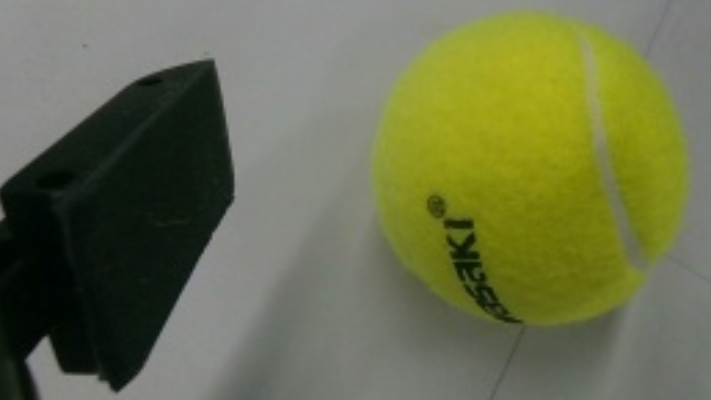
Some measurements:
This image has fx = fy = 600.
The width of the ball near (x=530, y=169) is 60 millimeters.
